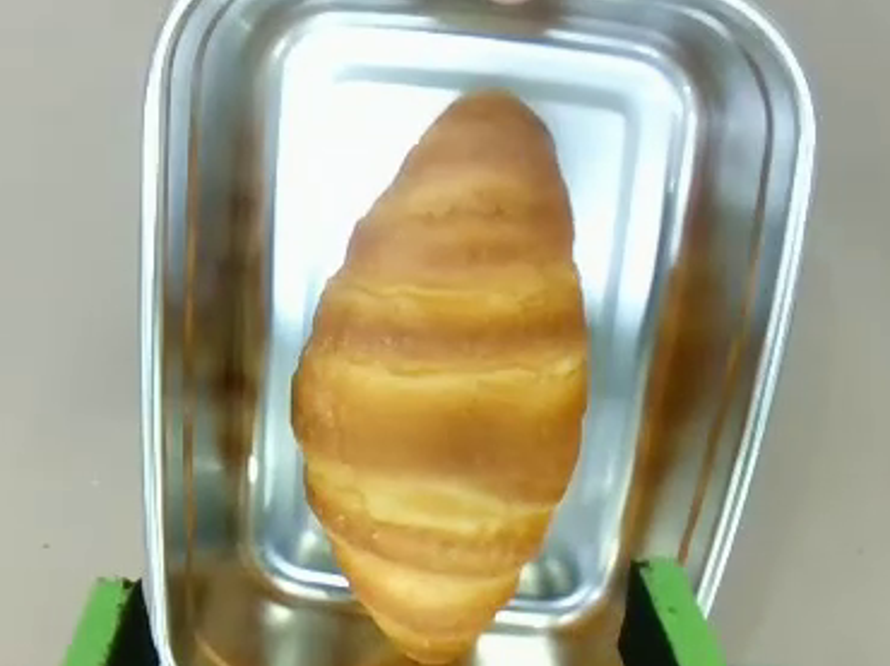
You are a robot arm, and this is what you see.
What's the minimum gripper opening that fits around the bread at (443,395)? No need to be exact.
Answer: Roughly 6 centimeters
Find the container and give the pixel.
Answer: (155,364)
